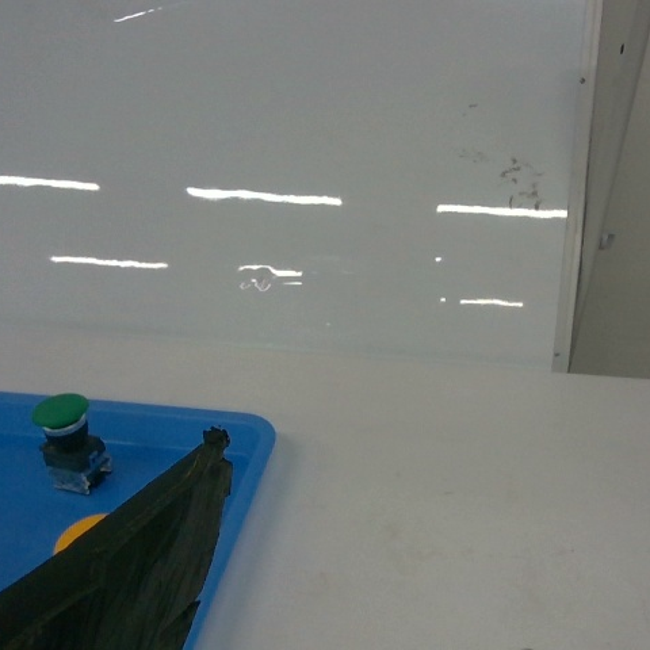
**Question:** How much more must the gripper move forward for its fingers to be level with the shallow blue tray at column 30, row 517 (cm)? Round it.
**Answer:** 20cm.

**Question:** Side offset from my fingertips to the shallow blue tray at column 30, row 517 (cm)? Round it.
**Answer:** 30cm to the left.

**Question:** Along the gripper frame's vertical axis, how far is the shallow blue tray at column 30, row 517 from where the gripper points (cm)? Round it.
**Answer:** 26cm down.

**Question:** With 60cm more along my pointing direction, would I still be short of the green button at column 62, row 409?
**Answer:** No.

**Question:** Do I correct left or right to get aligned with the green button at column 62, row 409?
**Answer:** Left.

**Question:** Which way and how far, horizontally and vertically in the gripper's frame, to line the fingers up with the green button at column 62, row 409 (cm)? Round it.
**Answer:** 27cm to the left; 18cm down.

